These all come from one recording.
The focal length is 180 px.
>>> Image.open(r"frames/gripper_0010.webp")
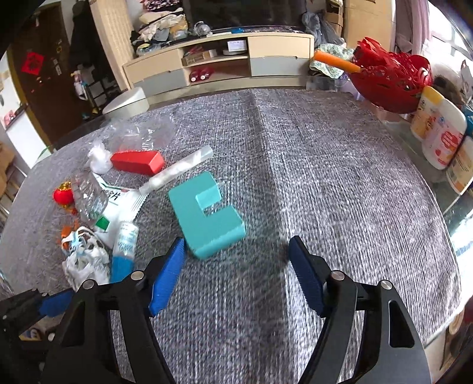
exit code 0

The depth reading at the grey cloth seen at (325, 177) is 6 inches.
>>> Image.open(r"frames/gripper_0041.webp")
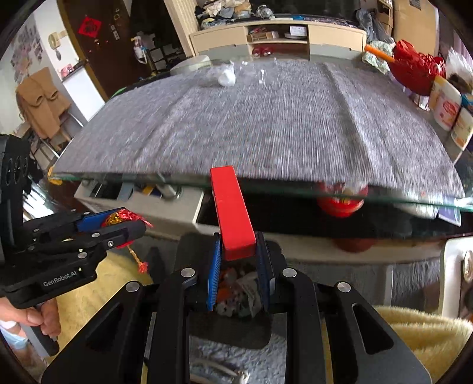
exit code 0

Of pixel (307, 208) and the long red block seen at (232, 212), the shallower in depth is the long red block seen at (232, 212).
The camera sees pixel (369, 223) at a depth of 12 inches.
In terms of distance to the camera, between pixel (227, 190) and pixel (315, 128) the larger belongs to pixel (315, 128).
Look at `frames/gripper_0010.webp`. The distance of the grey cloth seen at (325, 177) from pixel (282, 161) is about 2 inches.
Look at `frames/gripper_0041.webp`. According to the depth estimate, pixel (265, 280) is 3 inches from the camera.
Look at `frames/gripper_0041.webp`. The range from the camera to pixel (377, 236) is 11 inches.
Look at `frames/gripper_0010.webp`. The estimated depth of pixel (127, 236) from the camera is 5 inches.
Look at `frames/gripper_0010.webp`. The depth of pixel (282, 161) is 7 inches.
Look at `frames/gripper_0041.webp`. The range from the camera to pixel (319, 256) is 16 inches.
